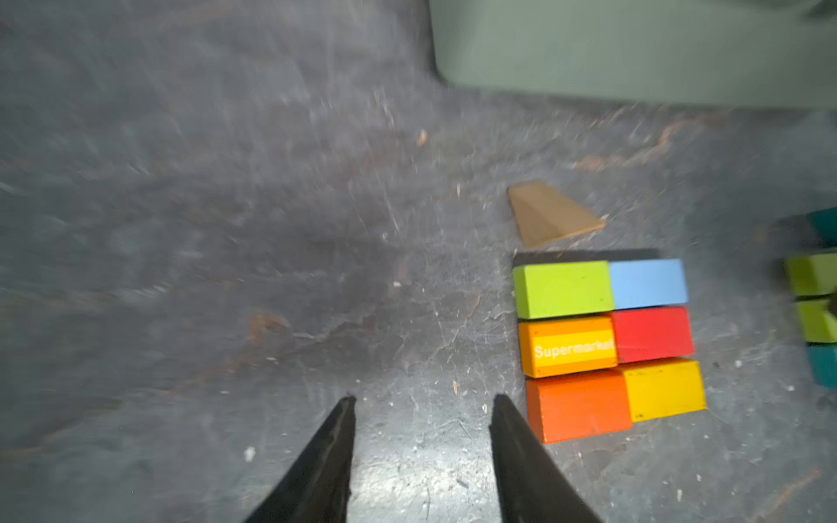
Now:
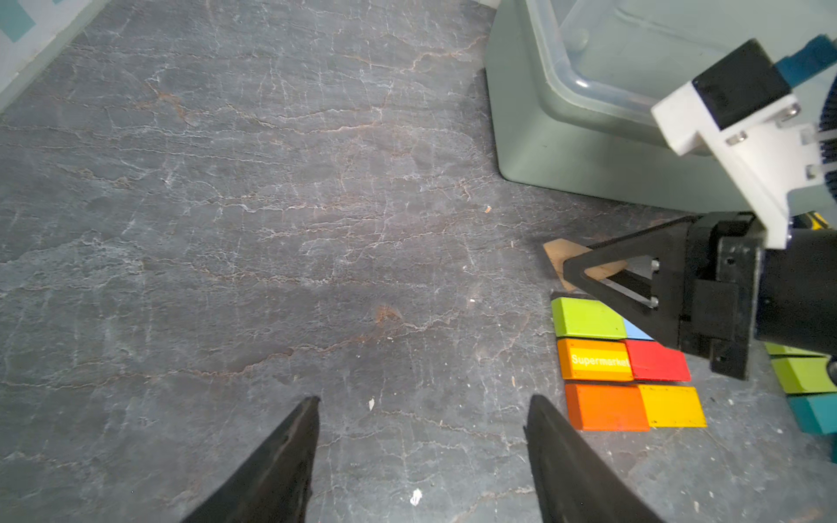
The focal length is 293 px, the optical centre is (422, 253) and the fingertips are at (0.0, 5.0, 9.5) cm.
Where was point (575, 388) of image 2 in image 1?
[537, 390]
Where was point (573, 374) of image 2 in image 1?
[536, 372]
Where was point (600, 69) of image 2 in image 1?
out of view
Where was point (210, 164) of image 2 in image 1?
out of view
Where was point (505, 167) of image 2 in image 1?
[445, 63]
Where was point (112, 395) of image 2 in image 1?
out of view
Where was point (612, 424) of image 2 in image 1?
[583, 429]
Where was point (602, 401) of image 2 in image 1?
[573, 401]
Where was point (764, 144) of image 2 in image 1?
out of view
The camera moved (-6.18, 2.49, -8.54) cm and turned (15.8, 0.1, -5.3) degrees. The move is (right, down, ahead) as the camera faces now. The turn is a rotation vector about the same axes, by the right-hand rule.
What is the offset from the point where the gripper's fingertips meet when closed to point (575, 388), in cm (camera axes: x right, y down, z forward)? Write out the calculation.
Same point in image 1: (537, 390)
Lens distortion: small
With the camera's turn undone = (537, 390) rotated by (-15.8, -0.1, 5.3) degrees = (540, 519)
Parallax in y = 519 − 388 = 131 px
Pixels from centre = 519 − 253 = 266 px
Depth = (focal length × move down − pixels from centre × move ahead) ÷ parallax = (293 × 2.49 − 266 × (-8.54)) ÷ 131 = (729.57 − (-2271.64)) ÷ 131 = 3001.21 ÷ 131 = 22.9 cm
Right of the camera ≈ 12.0 cm
Down from the camera ≈ 9.9 cm
From the fingertips = (right, down, depth) − fingertips = (12.0, 9.9, 22.9) − (0.0, 5.0, 9.5) = (12.0, 4.9, 13.4) cm
Between the fingers? no
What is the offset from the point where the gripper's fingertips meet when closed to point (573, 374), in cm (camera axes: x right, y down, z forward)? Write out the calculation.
Same point in image 1: (536, 372)
Lens distortion: small
With the camera's turn undone = (536, 372) rotated by (-15.8, -0.1, 5.3) degrees = (538, 494)
Parallax in y = 494 − 374 = 120 px
Pixels from centre = 494 − 253 = 241 px
Depth = (focal length × move down − pixels from centre × move ahead) ÷ parallax = (293 × 2.49 − 241 × (-8.54)) ÷ 120 = (729.57 − (-2058.14)) ÷ 120 = 2787.71 ÷ 120 = 23.2 cm
Right of the camera ≈ 12.0 cm
Down from the camera ≈ 9.0 cm
From the fingertips = (right, down, depth) − fingertips = (12.0, 9.0, 23.2) − (0.0, 5.0, 9.5) = (12.0, 4.0, 13.7) cm
Between the fingers? no
